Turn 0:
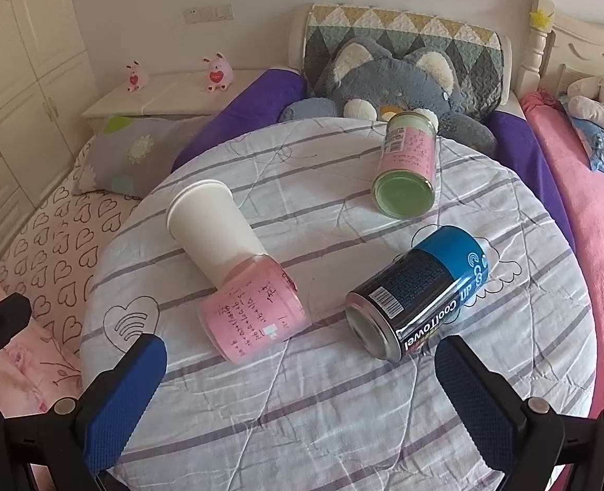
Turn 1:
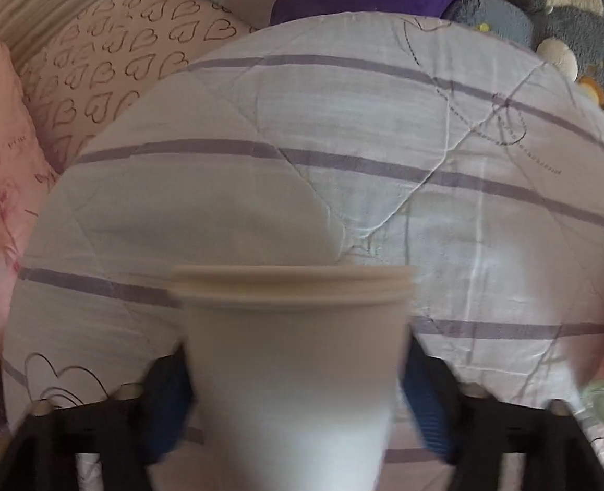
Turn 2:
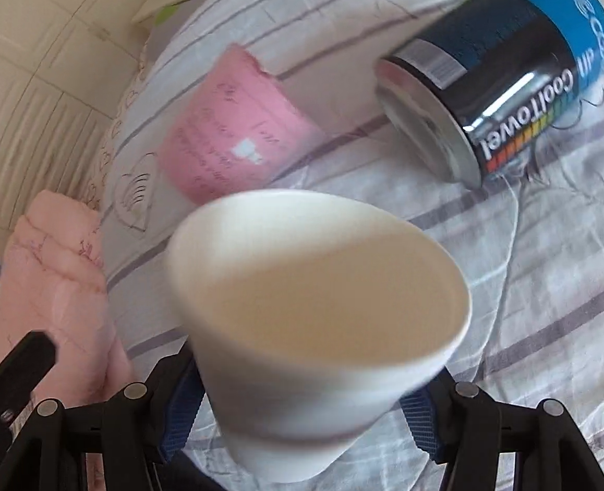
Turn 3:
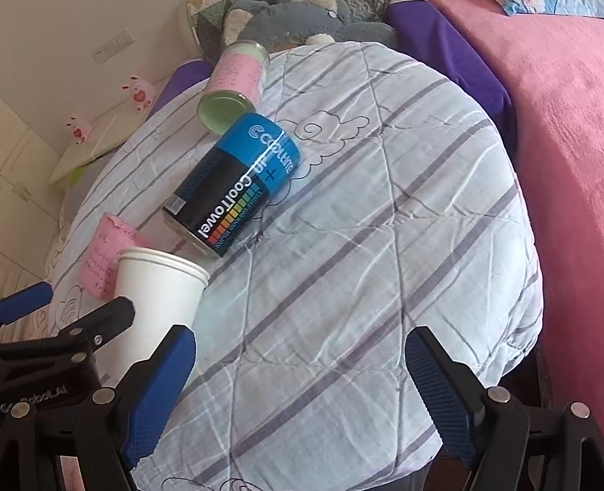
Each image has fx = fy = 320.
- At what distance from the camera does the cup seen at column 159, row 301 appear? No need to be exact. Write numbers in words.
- twenty centimetres
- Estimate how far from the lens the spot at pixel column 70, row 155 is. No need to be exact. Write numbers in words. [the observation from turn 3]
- one hundred thirty-one centimetres
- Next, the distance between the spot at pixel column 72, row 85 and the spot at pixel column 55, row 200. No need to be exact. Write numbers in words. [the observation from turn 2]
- eighty-three centimetres
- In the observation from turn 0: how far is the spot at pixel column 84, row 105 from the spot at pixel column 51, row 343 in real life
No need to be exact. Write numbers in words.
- one hundred fifty-nine centimetres
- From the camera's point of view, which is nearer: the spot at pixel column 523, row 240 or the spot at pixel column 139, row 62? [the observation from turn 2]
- the spot at pixel column 523, row 240
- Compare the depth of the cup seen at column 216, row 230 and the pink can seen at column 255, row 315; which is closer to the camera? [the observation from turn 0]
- the pink can
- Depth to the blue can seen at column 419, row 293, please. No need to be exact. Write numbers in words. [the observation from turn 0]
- twenty-one centimetres
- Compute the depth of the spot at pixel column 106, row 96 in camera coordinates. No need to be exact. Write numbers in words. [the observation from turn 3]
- one hundred twenty-eight centimetres
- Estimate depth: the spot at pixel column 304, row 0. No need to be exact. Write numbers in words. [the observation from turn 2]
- twenty centimetres
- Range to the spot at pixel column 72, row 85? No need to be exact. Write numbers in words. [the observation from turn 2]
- one hundred twenty-two centimetres
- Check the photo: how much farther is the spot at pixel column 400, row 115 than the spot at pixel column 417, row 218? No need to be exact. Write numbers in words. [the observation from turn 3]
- six centimetres
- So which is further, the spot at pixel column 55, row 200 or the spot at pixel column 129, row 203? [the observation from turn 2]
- the spot at pixel column 55, row 200
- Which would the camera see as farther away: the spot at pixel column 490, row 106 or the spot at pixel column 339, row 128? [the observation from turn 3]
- the spot at pixel column 490, row 106
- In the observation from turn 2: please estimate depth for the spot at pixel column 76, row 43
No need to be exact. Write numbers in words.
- one hundred twelve centimetres
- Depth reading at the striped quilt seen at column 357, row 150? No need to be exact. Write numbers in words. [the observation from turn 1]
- fourteen centimetres
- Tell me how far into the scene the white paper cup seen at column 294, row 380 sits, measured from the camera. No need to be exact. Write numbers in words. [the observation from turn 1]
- seven centimetres
